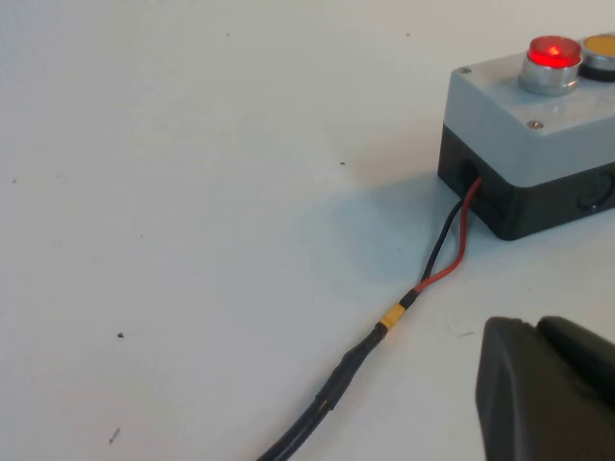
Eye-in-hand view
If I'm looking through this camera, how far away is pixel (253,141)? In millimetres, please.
397 millimetres, roughly.
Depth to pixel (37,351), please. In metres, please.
Maybe 0.277 metres.
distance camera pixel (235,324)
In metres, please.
Around 0.280 metres.
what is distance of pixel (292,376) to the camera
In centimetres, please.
25.6 centimetres.
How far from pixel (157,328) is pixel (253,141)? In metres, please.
About 0.164 metres apart.
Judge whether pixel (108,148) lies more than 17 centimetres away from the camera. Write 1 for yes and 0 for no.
1
